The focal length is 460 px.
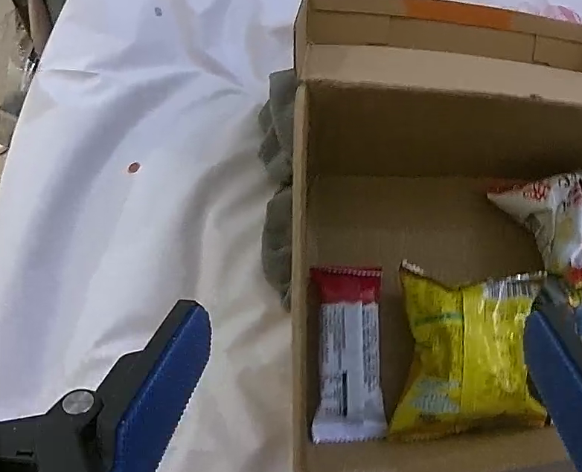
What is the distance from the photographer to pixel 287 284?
301mm

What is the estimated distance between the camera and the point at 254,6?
46.9 centimetres

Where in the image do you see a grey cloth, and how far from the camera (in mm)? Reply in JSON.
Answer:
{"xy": [278, 237], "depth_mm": 314}

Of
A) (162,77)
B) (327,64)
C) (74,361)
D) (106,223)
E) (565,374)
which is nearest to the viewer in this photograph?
(565,374)

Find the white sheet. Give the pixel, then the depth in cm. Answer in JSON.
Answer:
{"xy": [155, 97], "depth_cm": 38.3}

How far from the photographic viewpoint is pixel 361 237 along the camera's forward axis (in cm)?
29.5

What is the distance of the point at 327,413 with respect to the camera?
25.3 cm

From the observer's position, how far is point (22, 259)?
0.970 feet

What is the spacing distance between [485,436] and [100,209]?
303mm

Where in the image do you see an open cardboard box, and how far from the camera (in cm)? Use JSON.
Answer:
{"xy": [512, 127], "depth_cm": 23.5}

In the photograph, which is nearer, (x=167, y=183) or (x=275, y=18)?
(x=167, y=183)

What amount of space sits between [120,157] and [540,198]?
1.025 feet

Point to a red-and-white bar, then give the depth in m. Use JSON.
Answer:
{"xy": [352, 350], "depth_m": 0.260}

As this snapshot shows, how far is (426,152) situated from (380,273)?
0.262ft

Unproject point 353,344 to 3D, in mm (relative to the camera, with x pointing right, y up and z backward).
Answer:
(35, -64, -261)

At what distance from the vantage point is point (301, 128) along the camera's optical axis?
0.207 meters

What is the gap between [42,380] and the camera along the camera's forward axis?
0.275 metres

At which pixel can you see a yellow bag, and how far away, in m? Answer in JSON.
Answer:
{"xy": [467, 357], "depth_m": 0.222}

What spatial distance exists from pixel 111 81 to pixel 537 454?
397mm

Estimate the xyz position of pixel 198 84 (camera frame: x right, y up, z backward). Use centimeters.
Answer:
(-9.1, 14.1, -41.3)

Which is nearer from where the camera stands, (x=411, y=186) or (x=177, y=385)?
(x=177, y=385)

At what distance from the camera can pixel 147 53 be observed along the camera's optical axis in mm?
386
